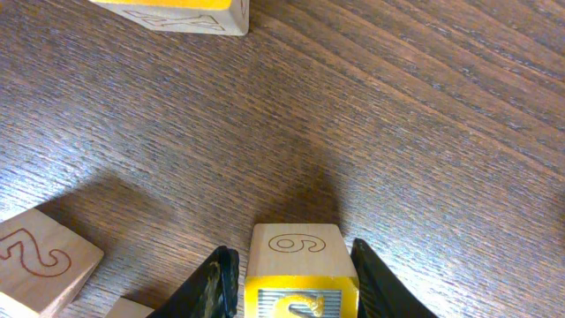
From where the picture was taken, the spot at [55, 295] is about 3 in away.
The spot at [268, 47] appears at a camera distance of 4 in.
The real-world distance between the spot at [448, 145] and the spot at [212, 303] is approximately 4 in.
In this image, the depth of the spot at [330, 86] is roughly 4 in.
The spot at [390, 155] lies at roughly 4 in from the camera.
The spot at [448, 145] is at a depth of 4 in.
